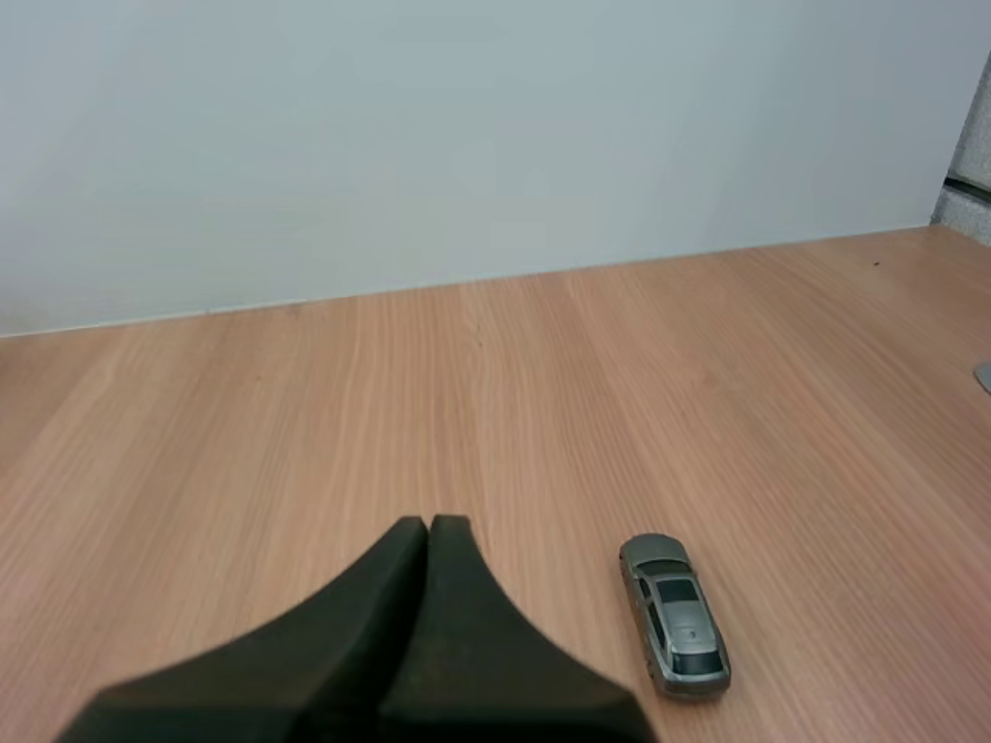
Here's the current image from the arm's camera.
| grip width for the car | 27 millimeters |
| the car measured length | 66 millimeters |
| the car depth | 209 millimeters |
